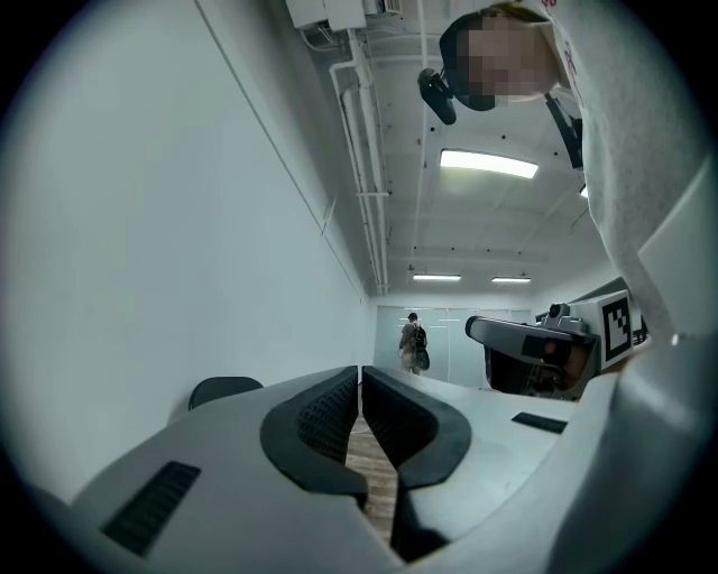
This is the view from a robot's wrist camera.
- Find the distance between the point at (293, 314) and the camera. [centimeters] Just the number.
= 124.3
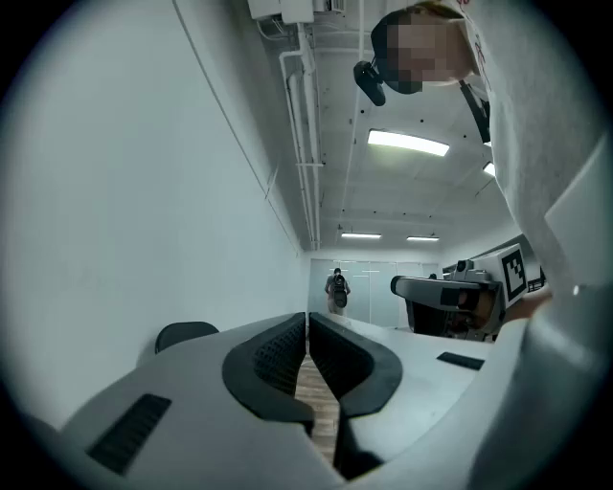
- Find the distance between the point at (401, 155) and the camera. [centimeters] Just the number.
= 225.4
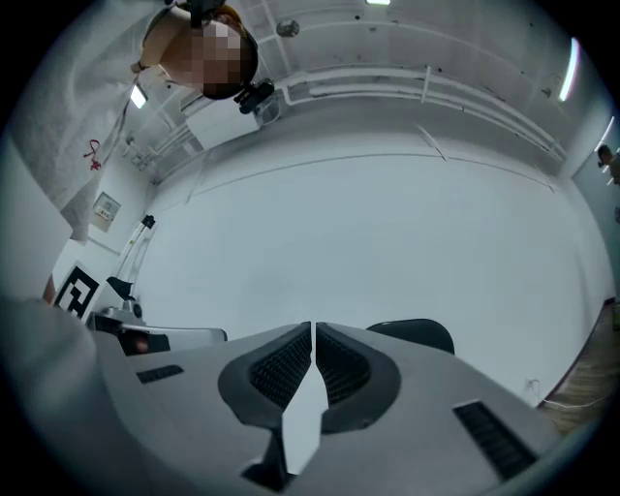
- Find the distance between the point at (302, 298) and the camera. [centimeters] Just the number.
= 63.6
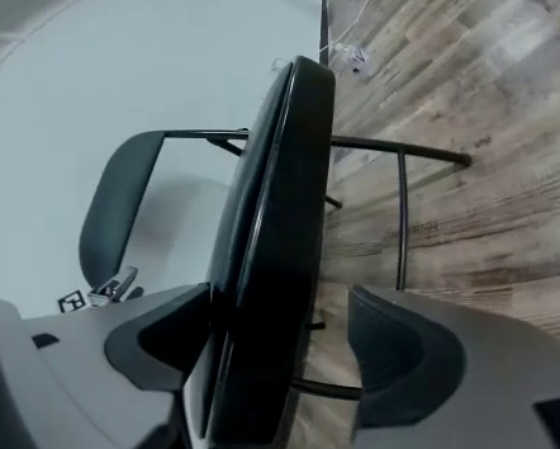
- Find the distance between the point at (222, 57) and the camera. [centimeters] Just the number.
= 73.1
